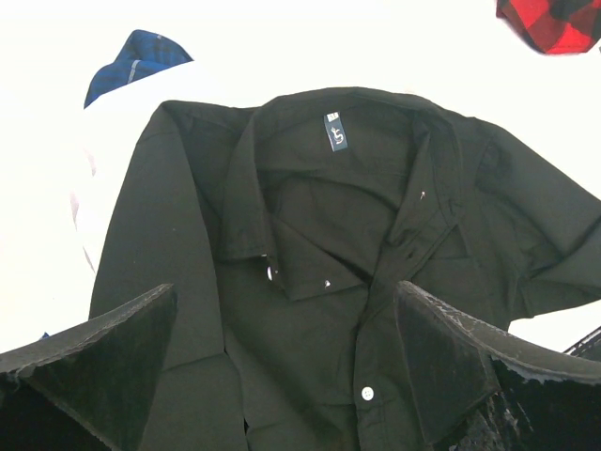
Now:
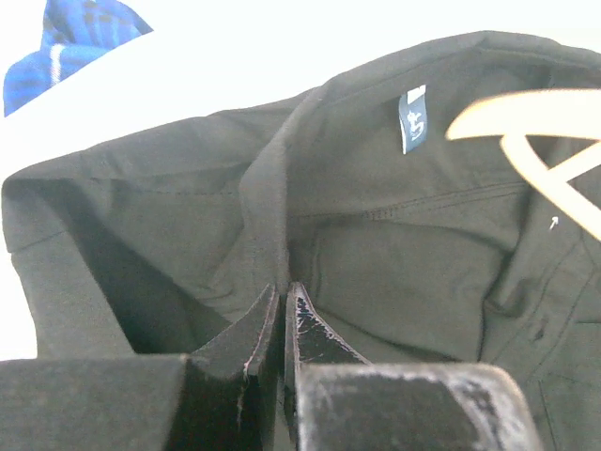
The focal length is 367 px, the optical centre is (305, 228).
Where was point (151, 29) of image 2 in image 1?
[193, 59]
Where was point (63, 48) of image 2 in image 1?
[138, 62]
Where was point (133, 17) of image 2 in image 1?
[183, 52]
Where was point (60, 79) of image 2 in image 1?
[135, 78]
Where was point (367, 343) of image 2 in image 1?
[307, 249]
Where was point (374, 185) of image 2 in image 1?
[318, 158]
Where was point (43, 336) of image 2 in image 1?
[118, 207]
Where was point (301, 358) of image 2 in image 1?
on the gripper
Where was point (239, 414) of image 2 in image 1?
on the gripper
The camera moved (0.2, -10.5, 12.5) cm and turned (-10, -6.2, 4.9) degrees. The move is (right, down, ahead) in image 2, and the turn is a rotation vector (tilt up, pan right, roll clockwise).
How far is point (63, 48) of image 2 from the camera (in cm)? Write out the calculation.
In image 1: (138, 62)
Lens distortion: small
With the camera's turn undone = (138, 62) rotated by (10, 6.2, -4.9) degrees = (154, 2)
Disparity in x = 154 − 63 = 91 px
Pixels from centre = 154 − 305 = -151 px
Depth = (focal length × move right − pixels from centre × move ahead) / disparity = (367 × 0.2 − (-151) × 12.5) / 91 = (73.4 − (-1887.5)) / 91 = 1960.9 / 91 = 21.5 cm
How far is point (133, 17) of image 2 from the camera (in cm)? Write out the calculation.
In image 1: (183, 52)
Lens distortion: small
With the camera's turn undone = (183, 52) rotated by (10, 6.2, -4.9) degrees = (197, -16)
Disparity in x = 197 − 133 = 64 px
Pixels from centre = 197 − 305 = -108 px
Depth = (focal length × move right − pixels from centre × move ahead) / disparity = (367 × 0.2 − (-108) × 12.5) / 64 = (73.4 − (-1350)) / 64 = 1423.4 / 64 = 22.2 cm
